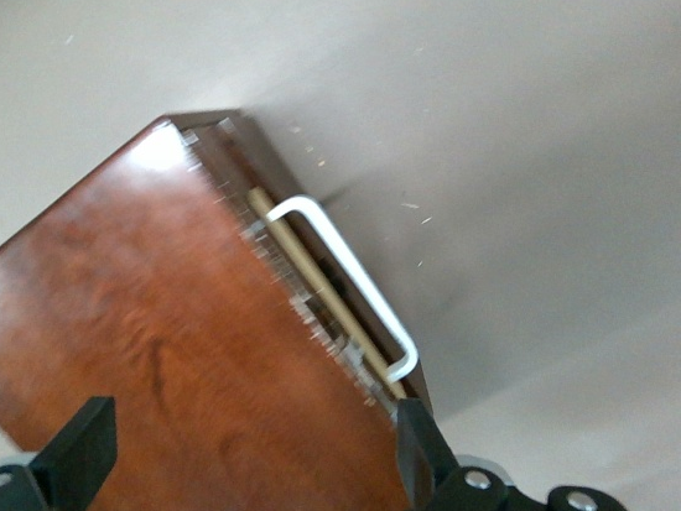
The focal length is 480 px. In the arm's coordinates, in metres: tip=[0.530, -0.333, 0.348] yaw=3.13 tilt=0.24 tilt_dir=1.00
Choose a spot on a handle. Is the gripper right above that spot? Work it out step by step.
Handle: at (358, 279)
Where the gripper would land: (311, 226)
Error right in the picture ≈ 0.037 m
Error up in the picture ≈ -0.031 m
Picture right, in the arm's axes = (cos(yaw), sin(yaw)) = (cos(3.13), sin(3.13)) = (-1.000, 0.012)
Picture up, in the arm's axes = (-sin(yaw), cos(yaw)) = (-0.012, -1.000)
Move = error right × picture right + error up × picture up = 0.037 × (-1.000, 0.012) + (-0.031) × (-0.012, -1.000) = (-0.037, 0.031) m
New position = tip + move = (0.530, -0.333) + (-0.037, 0.031) = (0.493, -0.302) m
Length of the move = √((-0.037)² + 0.031²) = 0.048 m
Lined up (within 0.02 m)? 0.048 ≥ 0.02, so no
